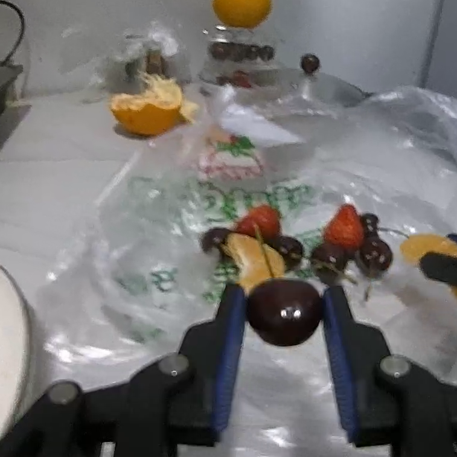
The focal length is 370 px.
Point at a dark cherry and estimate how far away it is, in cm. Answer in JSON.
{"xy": [284, 315], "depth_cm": 11.2}
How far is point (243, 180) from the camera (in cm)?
33.1
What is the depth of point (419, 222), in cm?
32.2
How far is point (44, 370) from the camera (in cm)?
16.1
